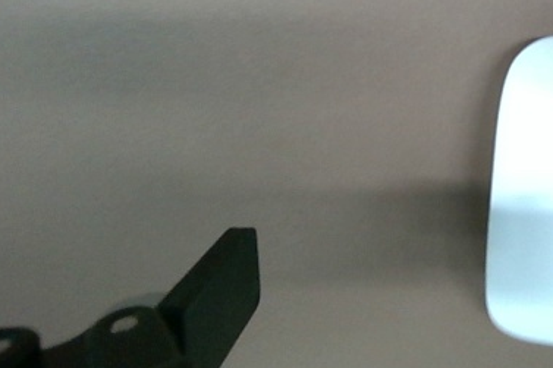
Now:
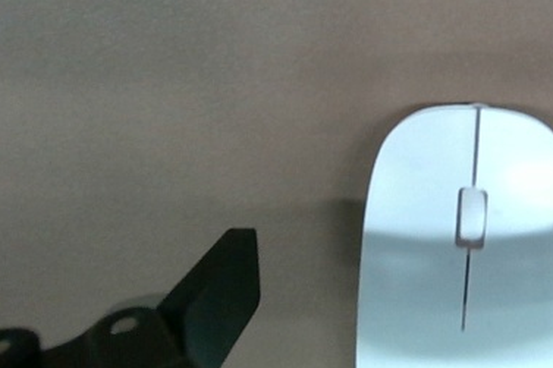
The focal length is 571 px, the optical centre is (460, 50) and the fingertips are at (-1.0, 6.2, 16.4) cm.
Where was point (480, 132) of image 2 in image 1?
out of view
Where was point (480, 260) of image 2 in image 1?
out of view
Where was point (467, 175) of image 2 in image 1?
out of view
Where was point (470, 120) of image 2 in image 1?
out of view
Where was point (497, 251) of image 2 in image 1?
out of view
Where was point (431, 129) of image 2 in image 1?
[551, 51]
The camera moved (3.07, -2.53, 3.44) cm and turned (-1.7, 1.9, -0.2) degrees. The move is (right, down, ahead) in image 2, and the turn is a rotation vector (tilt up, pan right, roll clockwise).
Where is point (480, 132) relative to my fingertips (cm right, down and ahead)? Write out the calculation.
Match in image 1: out of view, so can't triangulate
Depth ≈ 15.0 cm
Right of the camera = (x - centre x) * depth / focal length = (480 - 460) * 15.0 / 571 = 0.5 cm
Down from the camera = (y - centre y) * depth / focal length = (132 - 50) * 15.0 / 571 = 2.2 cm
From the fingertips = (right, down, depth) - fingertips = (0.5, 2.2, 15.0) - (-1.0, 6.2, 16.4) = (1.5, -4.0, -1.4) cm
Between the fingers? no
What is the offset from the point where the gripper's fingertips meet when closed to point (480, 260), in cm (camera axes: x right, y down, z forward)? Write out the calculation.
Match in image 1: out of view, so can't triangulate
Depth ≈ 14.7 cm
Right of the camera = (x - centre x) * depth / focal length = (480 - 460) * 14.7 / 571 = 0.5 cm
Down from the camera = (y - centre y) * depth / focal length = (260 - 50) * 14.7 / 571 = 5.4 cm
From the fingertips = (right, down, depth) - fingertips = (0.5, 5.4, 14.7) - (-1.0, 6.2, 16.4) = (1.5, -0.8, -1.7) cm
Between the fingers? yes
